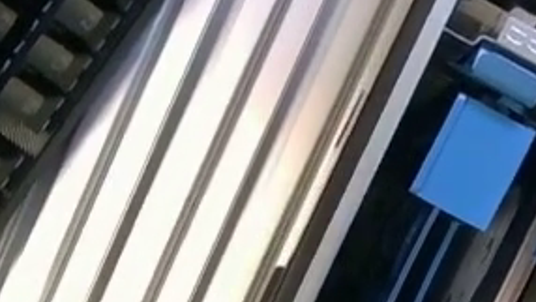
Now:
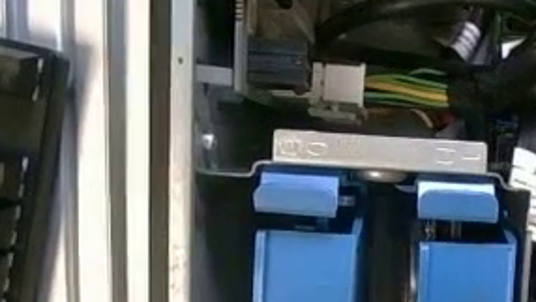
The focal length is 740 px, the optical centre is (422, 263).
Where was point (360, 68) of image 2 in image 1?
[535, 19]
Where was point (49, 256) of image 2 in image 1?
[116, 79]
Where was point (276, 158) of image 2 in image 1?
[500, 40]
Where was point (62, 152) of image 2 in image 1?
out of view
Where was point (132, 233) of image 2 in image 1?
[203, 92]
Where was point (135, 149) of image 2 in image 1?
[242, 18]
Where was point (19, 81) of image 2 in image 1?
out of view
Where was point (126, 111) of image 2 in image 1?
out of view
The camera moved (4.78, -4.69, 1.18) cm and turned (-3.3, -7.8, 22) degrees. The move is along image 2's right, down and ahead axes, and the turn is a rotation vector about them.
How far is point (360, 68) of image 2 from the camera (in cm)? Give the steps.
Match in image 1: (535, 19)
Lens distortion: small
Corrected for the turn = (535, 19) rotated by (3.3, 7.8, -22) degrees = (528, -80)
Shift in x = 528 − 360 = 168 px
Pixels from centre = 528 − 422 = 106 px
Depth = (focal length × move right − pixels from centre × move ahead) / shift = (740 × 4.78 − 106 × 1.18) / 168 = (3537.2 − 125.08) / 168 = 3412.12 / 168 = 20.3 cm
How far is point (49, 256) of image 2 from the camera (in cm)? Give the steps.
Match in image 1: (116, 79)
Lens distortion: small
Corrected for the turn = (116, 79) rotated by (3.3, 7.8, -22) degrees = (172, 150)
Shift in x = 172 − 49 = 123 px
Pixels from centre = 172 − 422 = -250 px
Depth = (focal length × move right − pixels from centre × move ahead) / shift = (740 × 4.78 − (-250) × 1.18) / 123 = (3537.2 − (-295)) / 123 = 3832.2 / 123 = 31.2 cm
